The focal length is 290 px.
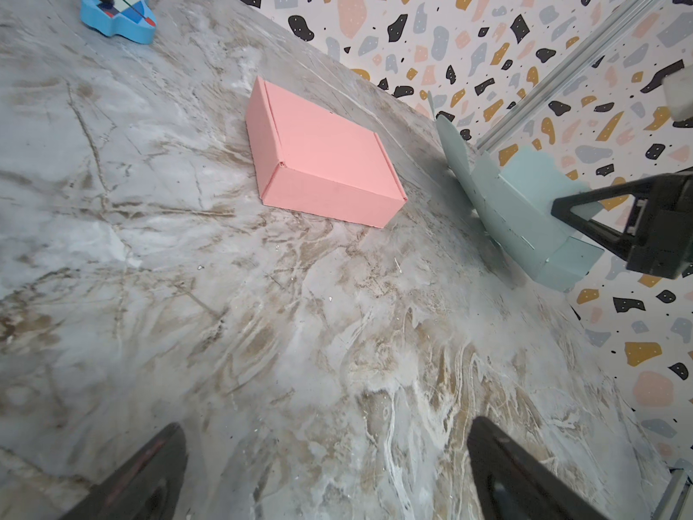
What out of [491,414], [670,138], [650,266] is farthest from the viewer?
[670,138]

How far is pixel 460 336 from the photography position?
329 mm

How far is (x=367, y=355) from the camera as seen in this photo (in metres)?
0.235

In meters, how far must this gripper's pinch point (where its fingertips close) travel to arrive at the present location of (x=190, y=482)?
0.091

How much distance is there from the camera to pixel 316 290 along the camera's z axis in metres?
0.238

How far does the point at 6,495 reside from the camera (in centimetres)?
9.7

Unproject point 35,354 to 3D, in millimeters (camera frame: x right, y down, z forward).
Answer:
(-141, 40, 121)

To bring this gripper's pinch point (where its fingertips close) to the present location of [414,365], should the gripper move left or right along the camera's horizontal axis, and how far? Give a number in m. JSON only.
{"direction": "right", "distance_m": 0.067}

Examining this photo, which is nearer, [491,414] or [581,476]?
[491,414]

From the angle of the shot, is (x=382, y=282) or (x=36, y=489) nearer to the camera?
(x=36, y=489)

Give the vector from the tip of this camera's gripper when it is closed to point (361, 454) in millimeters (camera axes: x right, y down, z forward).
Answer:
(17, 66, 99)

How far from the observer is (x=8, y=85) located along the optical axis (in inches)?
6.78

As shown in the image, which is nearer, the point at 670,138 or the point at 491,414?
the point at 491,414

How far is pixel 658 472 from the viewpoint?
0.467 meters

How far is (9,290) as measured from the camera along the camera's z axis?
126 millimetres

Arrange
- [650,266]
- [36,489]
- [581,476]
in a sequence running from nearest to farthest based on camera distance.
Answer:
[36,489], [650,266], [581,476]

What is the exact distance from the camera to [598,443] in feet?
1.297

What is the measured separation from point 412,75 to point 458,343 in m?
0.544

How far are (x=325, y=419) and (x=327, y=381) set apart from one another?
2.3cm

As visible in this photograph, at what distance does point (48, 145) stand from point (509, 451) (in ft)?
0.877

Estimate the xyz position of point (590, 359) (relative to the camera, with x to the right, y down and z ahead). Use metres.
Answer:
(0.418, 0.161, 0.527)

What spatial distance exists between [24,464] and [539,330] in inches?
21.59

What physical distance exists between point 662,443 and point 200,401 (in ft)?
2.598

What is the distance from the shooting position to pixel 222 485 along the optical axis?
0.138 metres

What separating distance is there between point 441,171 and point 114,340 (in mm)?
540

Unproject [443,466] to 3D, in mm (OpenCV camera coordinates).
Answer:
(75, 150, 226)

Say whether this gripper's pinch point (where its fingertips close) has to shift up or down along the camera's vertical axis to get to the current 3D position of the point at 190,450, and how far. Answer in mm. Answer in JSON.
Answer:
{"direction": "down", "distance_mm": 34}
